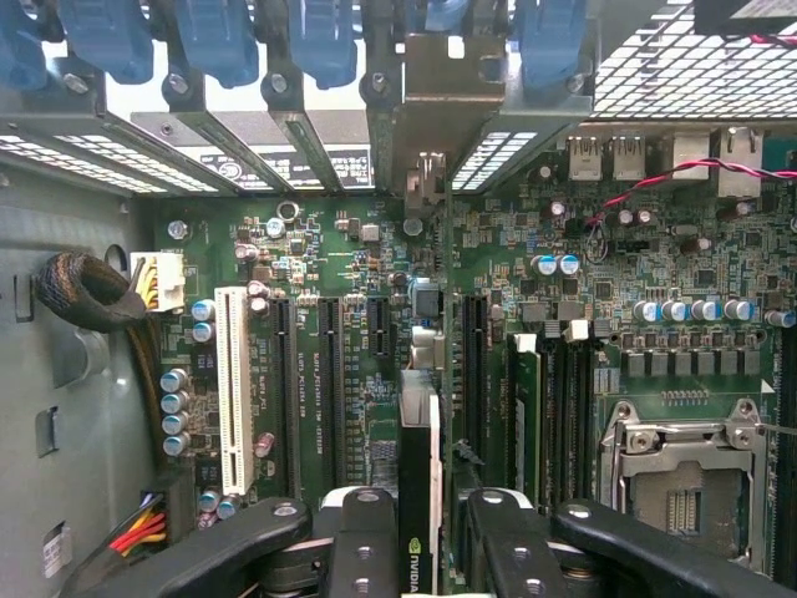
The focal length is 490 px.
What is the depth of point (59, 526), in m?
0.157
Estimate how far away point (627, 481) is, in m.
0.217
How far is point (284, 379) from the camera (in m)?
0.211
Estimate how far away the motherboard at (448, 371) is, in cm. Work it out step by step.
True span: about 27.2 cm
Edge pixels: (165, 387), (783, 353)
Span in pixels = sqrt((783 - 165)^2 + (387 - 353)^2) = 619 px
Depth = focal length * true span / span in pixels = 490 * 27.2 / 619 = 21.5 cm
